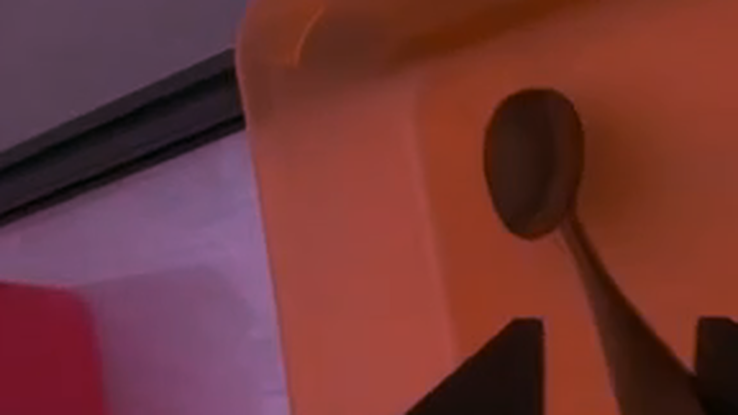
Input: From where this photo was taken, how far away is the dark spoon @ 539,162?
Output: 8.4 in
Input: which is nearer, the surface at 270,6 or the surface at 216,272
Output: The surface at 270,6
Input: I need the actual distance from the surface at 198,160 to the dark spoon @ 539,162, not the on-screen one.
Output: 5.6 in
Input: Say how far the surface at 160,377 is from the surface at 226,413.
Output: 1.3 in
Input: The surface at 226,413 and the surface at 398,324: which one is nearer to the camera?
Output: The surface at 398,324
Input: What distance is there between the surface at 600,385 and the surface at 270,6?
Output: 5.1 in
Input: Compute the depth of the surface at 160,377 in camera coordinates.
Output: 12.3 in
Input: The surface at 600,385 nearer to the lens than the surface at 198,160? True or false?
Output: True
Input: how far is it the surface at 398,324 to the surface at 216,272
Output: 3.6 in
